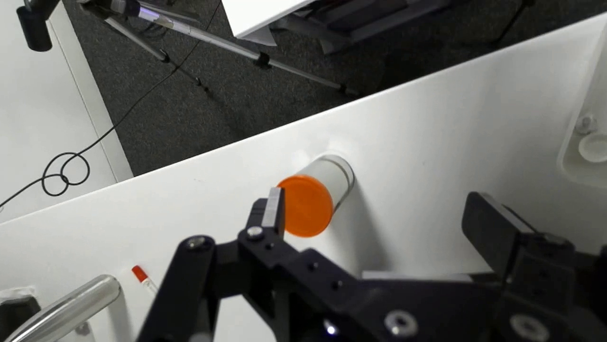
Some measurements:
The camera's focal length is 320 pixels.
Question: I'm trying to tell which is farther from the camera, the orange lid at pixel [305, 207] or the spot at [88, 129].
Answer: The spot at [88, 129]

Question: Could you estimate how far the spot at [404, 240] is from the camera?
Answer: 0.48 meters

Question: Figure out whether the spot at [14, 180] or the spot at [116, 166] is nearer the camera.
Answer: The spot at [14, 180]

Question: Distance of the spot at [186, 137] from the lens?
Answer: 1.74 meters

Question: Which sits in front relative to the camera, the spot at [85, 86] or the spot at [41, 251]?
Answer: The spot at [41, 251]

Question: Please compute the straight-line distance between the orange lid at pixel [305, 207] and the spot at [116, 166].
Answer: 1.84 meters

